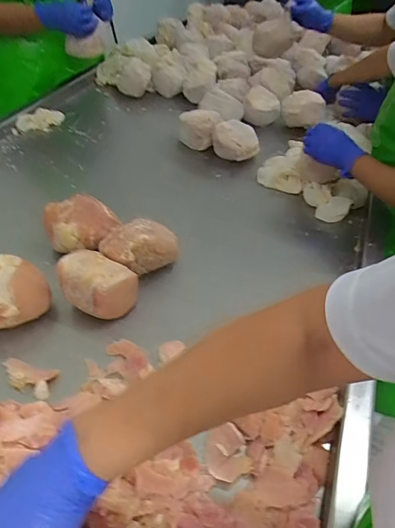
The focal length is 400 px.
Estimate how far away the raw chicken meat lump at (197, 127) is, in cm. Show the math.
Edges: (199, 109), (199, 151)
Actual size ≈ 12.2 cm
Size in the image = 151 − 109 = 42 px
Depth = focal length × actual size / size in the image = 400 × 12.2 / 42 = 116.2 cm
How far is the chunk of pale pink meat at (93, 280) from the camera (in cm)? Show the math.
Edges: (59, 281), (138, 281)
Actual size ≈ 14.1 cm
Size in the image = 138 − 59 = 79 px
Depth = focal length × actual size / size in the image = 400 × 14.1 / 79 = 71.4 cm
